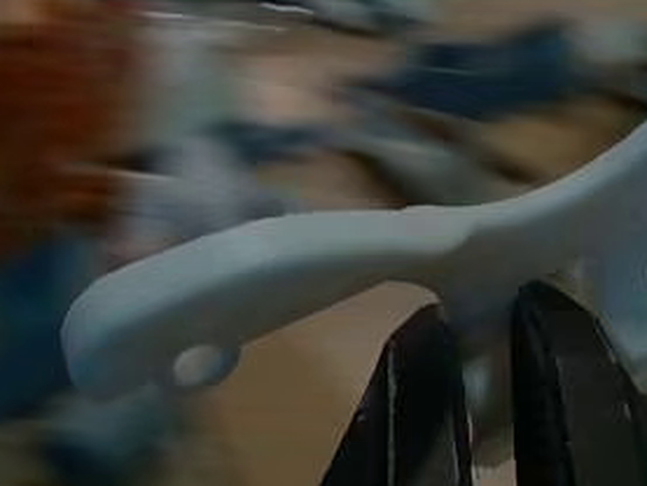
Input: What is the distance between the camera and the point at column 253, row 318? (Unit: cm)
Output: 9
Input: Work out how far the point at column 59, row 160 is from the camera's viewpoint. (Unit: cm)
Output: 32
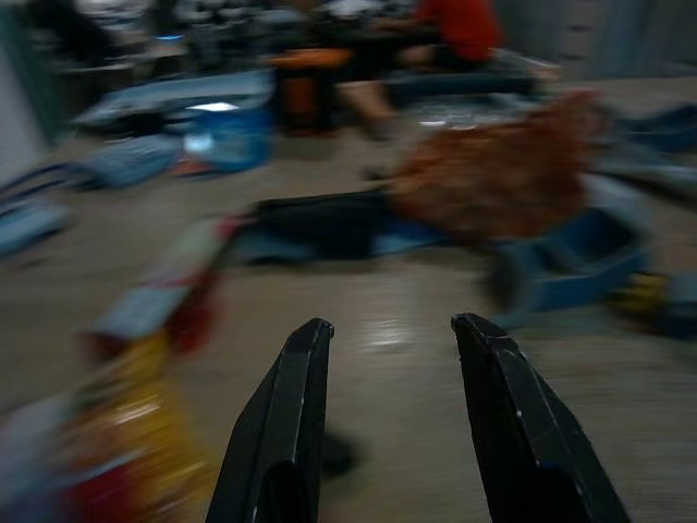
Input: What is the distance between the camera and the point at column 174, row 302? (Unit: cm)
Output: 26
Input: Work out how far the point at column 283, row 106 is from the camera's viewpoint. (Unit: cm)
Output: 52
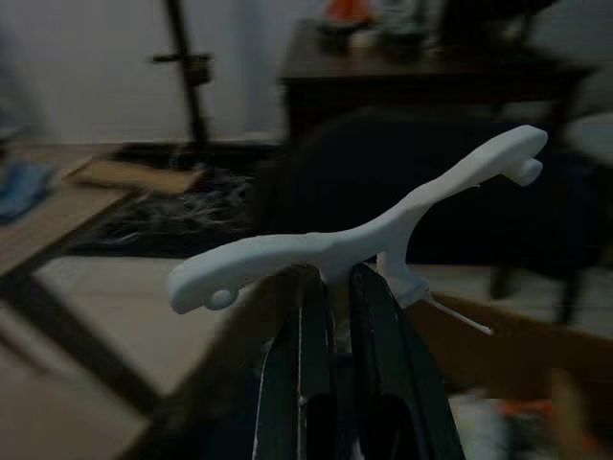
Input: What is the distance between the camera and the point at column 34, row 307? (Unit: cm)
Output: 47
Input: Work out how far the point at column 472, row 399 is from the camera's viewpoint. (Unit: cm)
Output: 50
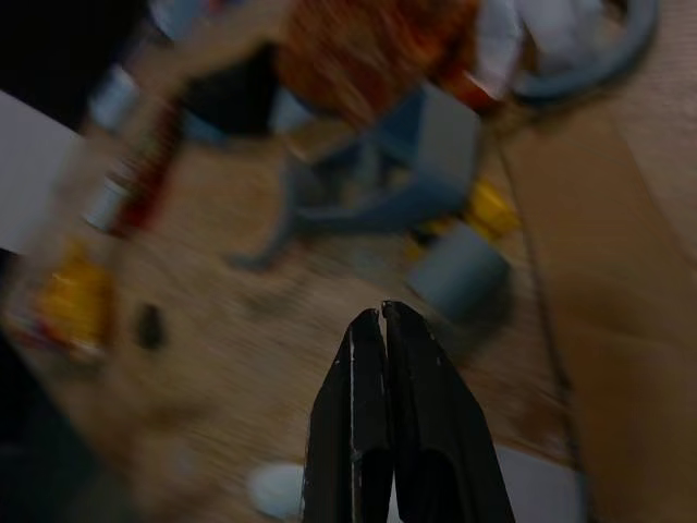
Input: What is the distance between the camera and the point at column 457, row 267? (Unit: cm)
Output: 14
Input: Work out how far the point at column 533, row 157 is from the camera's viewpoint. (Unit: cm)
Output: 16
